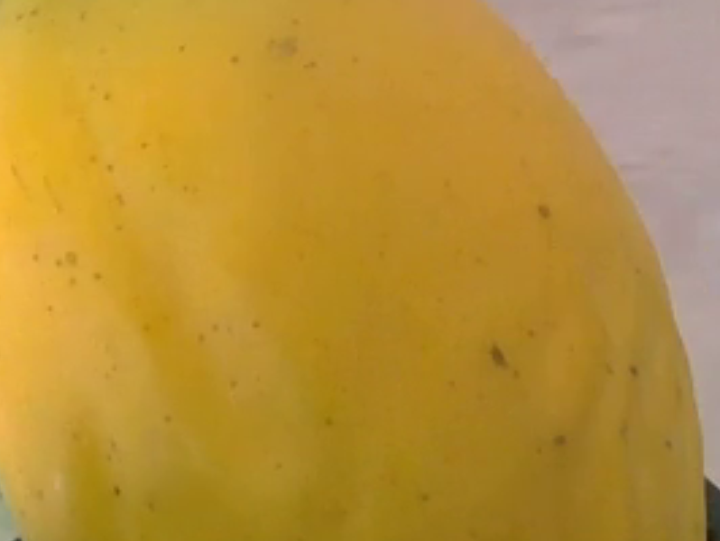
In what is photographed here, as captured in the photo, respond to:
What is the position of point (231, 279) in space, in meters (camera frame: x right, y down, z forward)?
(-0.007, 0.000, 0.061)

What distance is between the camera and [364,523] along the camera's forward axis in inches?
2.50

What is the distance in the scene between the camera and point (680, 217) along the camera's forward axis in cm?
38.2

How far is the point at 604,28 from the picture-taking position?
1.324 feet

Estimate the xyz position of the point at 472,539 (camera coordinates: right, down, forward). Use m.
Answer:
(0.007, 0.016, 0.065)

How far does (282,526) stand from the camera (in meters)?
0.063

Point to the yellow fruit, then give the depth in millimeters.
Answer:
[334, 382], 63 millimeters

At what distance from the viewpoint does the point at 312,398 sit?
0.063 meters

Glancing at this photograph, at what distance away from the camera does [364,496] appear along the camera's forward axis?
63 mm

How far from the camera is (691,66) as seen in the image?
387mm

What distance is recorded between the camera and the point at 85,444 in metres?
0.065
